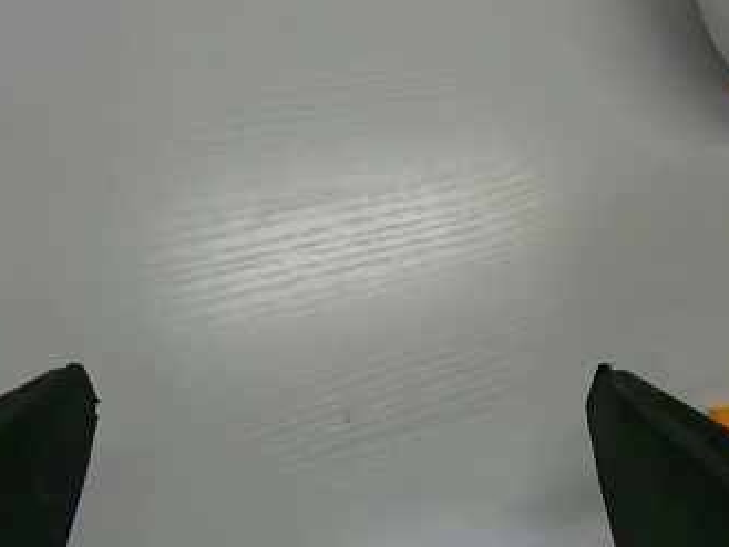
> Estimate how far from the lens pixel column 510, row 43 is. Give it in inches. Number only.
16.1
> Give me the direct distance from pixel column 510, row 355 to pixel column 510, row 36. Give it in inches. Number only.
5.9
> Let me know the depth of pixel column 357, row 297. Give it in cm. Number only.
36.8
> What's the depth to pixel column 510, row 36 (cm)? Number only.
40.9
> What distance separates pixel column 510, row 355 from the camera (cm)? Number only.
39.4
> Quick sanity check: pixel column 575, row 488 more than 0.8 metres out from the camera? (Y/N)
N
